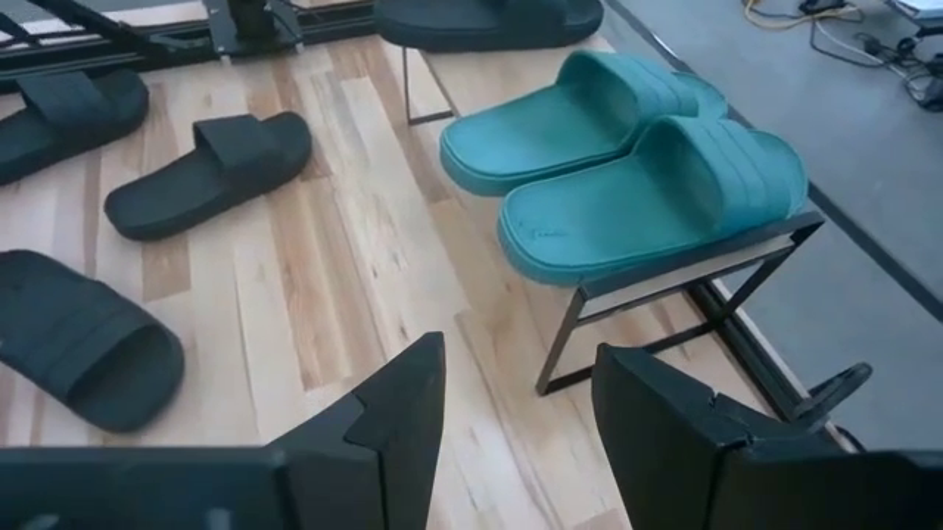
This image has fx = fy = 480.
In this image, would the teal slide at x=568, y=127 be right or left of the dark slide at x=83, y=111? right
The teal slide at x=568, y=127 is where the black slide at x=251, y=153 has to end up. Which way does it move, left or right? right
